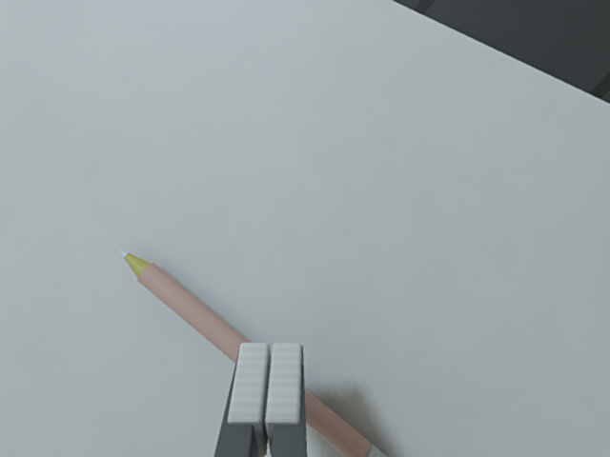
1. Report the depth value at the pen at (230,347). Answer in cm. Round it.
about 14 cm
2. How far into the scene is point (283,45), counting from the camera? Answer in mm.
about 129 mm
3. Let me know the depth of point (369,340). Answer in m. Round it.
about 0.14 m
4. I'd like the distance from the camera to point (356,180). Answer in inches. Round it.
about 5 in
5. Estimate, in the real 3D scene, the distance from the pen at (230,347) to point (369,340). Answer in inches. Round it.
about 2 in
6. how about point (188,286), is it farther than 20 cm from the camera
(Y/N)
N
